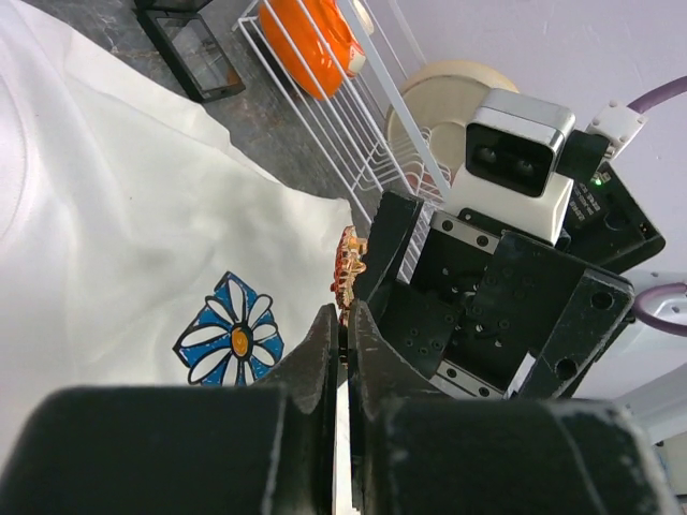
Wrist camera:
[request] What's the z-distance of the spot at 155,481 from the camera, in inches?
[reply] 1.2 in
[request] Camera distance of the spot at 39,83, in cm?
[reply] 19.3 cm
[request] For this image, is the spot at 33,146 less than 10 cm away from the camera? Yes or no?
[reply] no
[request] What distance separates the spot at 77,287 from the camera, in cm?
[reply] 18.5 cm
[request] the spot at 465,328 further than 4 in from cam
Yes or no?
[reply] yes
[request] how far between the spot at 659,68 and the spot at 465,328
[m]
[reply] 0.643 m
